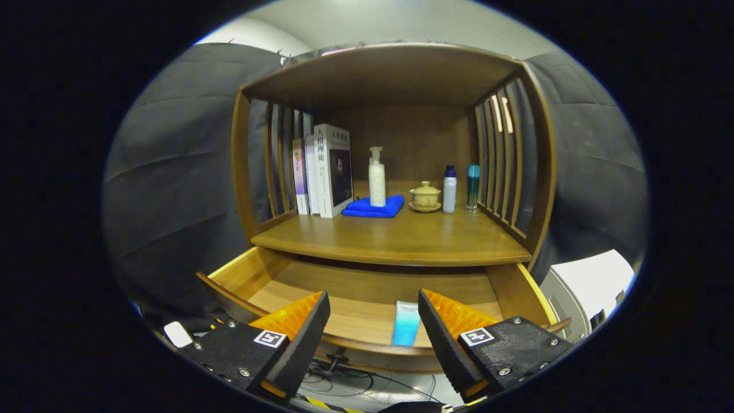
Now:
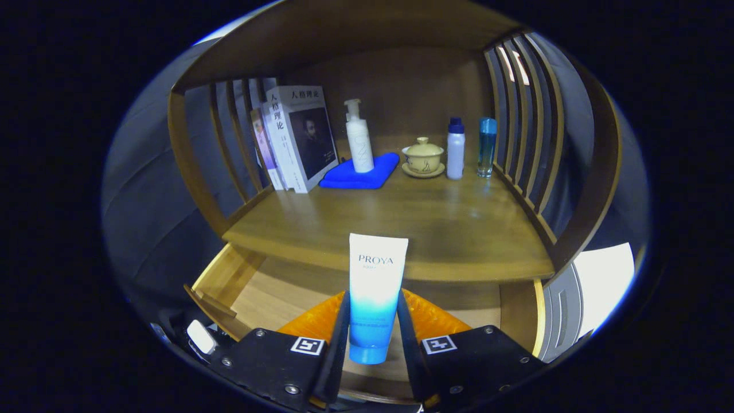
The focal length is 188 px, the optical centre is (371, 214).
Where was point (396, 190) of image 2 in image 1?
[404, 220]
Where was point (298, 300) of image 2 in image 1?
hidden
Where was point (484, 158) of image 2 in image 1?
[471, 197]
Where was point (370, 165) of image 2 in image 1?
[384, 202]
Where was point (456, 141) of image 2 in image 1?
[450, 183]
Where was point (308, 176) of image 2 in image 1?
[334, 205]
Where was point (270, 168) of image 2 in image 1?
[300, 194]
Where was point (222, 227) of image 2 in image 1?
[252, 231]
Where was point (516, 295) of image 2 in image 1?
[507, 283]
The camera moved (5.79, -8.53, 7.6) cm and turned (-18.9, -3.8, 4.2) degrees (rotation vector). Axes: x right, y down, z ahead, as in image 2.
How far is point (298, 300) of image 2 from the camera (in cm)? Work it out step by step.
In image 1: hidden, so can't triangulate
Depth by eye ≈ 27.6 cm
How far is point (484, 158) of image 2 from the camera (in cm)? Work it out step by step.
In image 1: (471, 197)
Lens distortion: too large to triangulate
Depth by eye ≈ 31.1 cm
